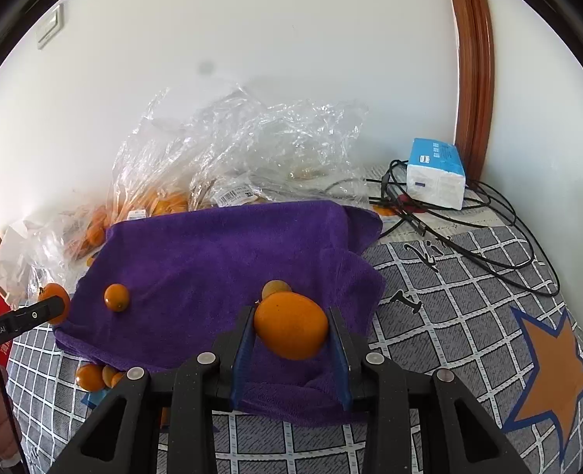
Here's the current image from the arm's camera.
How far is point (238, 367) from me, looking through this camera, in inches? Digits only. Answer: 2.9
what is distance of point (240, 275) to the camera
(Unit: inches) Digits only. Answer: 9.6
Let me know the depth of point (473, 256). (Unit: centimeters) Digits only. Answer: 22.0
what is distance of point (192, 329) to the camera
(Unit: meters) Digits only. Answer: 0.200
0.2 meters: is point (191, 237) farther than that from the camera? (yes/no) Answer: Yes
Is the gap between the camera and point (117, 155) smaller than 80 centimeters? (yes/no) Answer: Yes
